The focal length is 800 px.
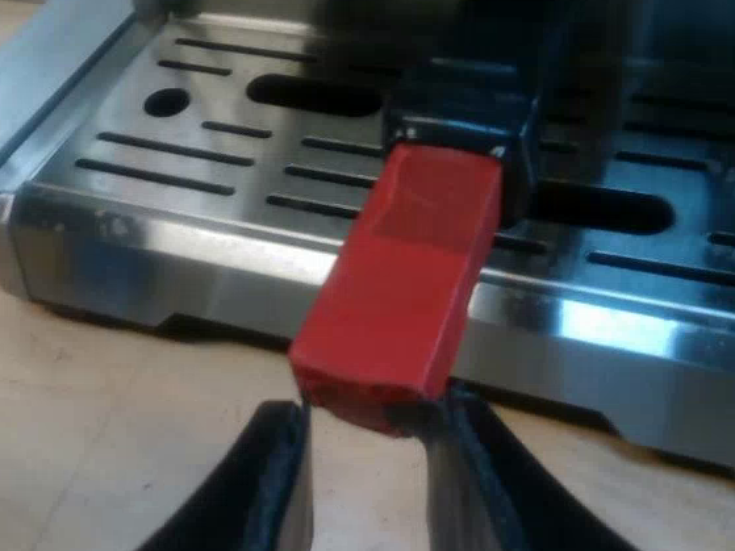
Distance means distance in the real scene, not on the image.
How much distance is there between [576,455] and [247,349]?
0.415 ft

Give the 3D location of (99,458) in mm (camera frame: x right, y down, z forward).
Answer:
(-94, 64, 283)

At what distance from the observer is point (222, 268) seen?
268 millimetres

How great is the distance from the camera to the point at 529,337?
0.778ft

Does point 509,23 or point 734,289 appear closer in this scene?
point 509,23

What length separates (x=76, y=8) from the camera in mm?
391

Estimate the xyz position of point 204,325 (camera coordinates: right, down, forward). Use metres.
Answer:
(-0.065, 0.020, 0.319)

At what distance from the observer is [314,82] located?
32.1cm

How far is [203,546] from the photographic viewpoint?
76 mm

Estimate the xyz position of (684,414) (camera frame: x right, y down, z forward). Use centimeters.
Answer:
(9.1, 4.0, 23.2)

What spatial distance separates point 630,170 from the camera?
10.51 inches

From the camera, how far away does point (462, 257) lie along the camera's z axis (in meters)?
0.13

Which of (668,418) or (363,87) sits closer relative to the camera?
(668,418)

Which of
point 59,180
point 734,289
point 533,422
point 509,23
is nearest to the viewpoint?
point 509,23

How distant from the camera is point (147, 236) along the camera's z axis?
0.911 ft

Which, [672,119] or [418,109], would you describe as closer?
[418,109]

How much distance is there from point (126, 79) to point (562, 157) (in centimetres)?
18.2

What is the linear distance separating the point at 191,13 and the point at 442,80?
0.776ft

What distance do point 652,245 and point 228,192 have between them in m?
0.14

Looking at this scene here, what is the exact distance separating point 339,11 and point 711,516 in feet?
0.77

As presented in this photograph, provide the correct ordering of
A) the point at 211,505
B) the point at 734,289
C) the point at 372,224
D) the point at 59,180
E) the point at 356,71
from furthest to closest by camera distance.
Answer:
the point at 356,71, the point at 59,180, the point at 734,289, the point at 372,224, the point at 211,505

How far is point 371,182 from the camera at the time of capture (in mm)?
280

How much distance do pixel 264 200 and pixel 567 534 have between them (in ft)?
0.71
